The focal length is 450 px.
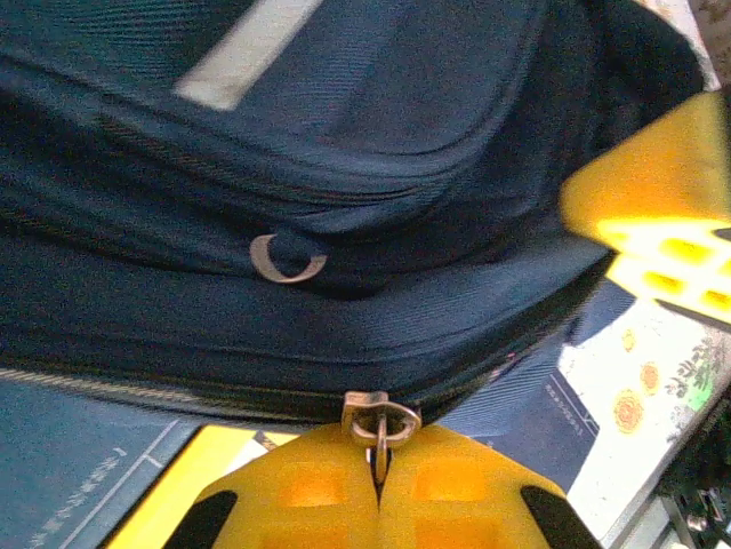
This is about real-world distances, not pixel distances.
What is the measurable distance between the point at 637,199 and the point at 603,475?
28.6cm

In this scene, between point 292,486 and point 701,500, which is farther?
point 701,500

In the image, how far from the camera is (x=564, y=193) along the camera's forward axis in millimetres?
121

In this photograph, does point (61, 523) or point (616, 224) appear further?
point (61, 523)

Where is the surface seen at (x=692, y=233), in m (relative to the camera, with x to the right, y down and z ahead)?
(0.068, -0.009, 0.093)

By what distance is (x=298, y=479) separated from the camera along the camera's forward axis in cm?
7.2

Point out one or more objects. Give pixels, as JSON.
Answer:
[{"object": "backpack", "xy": [344, 172]}]

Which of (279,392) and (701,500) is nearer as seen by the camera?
(279,392)

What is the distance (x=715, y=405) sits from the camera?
39.1cm

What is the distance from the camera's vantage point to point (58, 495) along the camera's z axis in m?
0.17

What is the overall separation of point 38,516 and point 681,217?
0.739 ft

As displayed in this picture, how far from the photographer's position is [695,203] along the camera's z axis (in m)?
0.09

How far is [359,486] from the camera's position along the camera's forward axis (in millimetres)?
66

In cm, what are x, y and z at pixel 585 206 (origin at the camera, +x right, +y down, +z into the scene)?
(5.5, -1.8, 11.3)

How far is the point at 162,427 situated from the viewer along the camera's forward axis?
0.19m

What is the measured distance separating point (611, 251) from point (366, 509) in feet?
0.31

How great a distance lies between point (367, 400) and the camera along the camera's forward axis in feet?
0.26

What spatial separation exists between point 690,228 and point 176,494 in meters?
0.20
